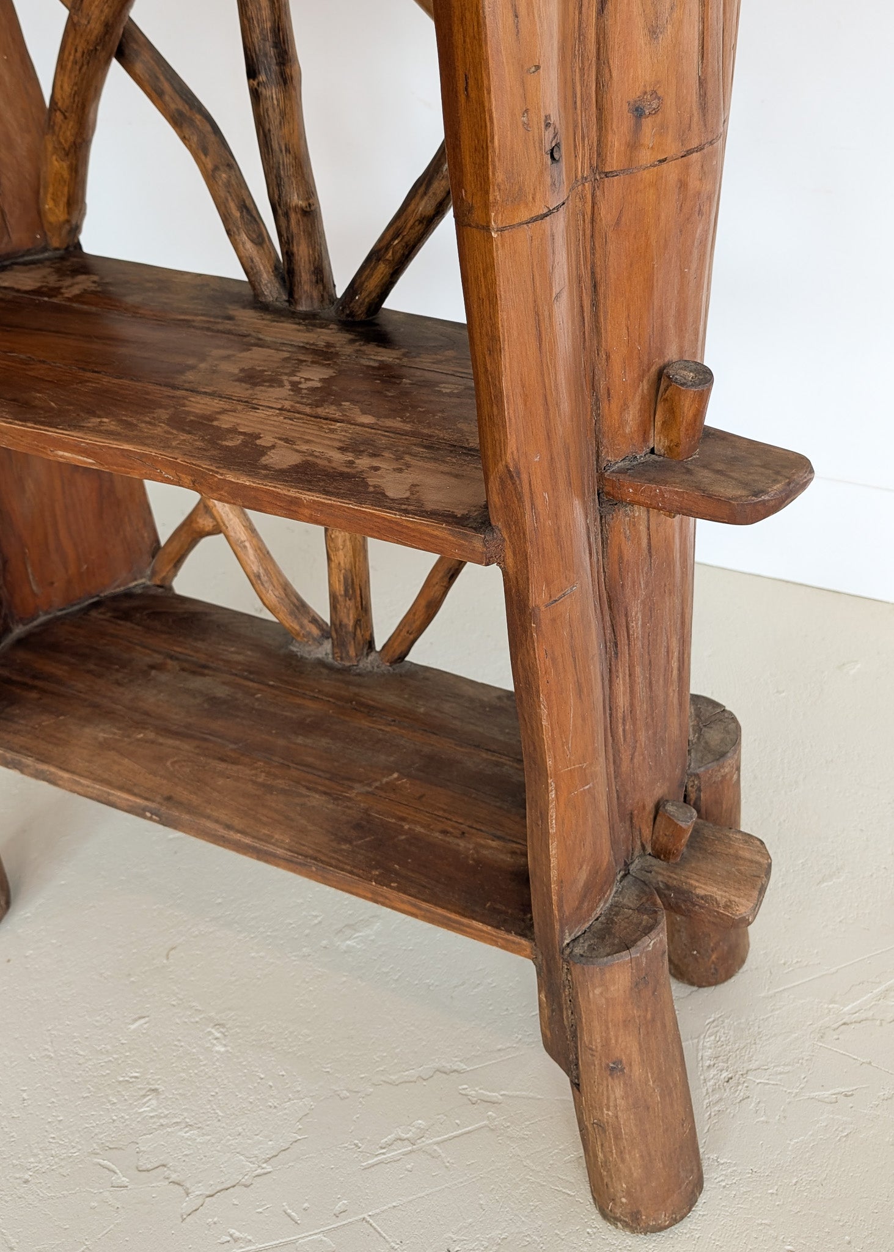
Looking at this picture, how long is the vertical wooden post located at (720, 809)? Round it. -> 0.2 m
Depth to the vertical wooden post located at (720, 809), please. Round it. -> 1.4 m
